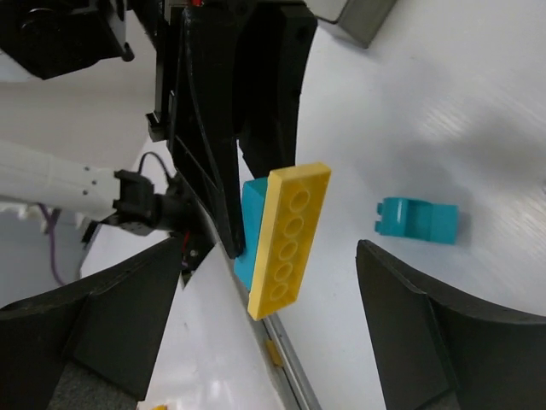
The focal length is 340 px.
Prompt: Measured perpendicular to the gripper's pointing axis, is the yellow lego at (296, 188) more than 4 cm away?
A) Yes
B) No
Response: B

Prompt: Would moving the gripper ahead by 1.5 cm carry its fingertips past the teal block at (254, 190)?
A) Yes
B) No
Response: B

